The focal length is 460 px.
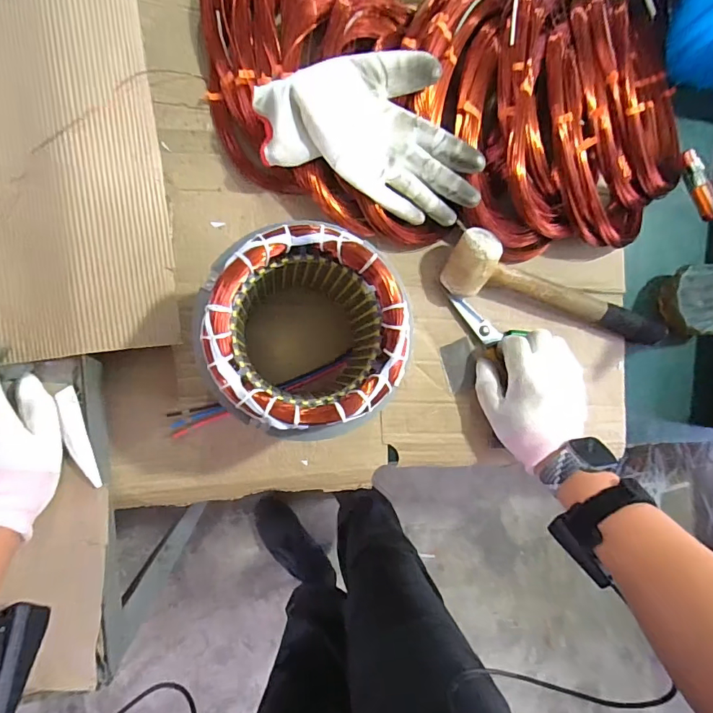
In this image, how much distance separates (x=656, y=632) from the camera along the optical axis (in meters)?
0.33

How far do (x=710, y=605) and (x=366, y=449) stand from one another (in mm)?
291

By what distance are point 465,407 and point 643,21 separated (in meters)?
0.48

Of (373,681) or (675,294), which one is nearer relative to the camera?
(675,294)

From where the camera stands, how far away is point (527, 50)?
429 millimetres

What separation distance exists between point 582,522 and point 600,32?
468mm

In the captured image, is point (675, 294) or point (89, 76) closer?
point (89, 76)

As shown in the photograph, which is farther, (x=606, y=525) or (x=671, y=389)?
(x=671, y=389)

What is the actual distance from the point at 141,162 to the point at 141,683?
4.307 feet

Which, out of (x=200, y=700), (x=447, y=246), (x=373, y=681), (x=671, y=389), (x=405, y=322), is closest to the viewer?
(x=405, y=322)

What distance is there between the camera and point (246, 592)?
1219 millimetres

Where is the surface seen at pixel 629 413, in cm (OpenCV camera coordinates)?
(31.8, 6.6, 53.2)

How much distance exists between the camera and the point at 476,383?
0.48m

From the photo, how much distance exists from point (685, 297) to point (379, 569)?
59.5 centimetres

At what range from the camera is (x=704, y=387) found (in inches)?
21.28

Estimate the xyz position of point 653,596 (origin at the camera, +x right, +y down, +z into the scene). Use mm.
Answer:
(220, 178, 338)

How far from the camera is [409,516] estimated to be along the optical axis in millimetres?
1321

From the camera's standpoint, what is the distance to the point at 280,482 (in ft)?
1.51

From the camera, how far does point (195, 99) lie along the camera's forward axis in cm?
45.2

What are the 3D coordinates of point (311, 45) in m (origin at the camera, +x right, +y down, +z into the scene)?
(-0.042, -0.291, 0.427)

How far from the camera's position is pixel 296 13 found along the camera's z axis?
0.42 m

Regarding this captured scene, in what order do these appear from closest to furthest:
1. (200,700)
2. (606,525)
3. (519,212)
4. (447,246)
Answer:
(606,525)
(519,212)
(447,246)
(200,700)

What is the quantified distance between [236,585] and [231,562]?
6.1cm
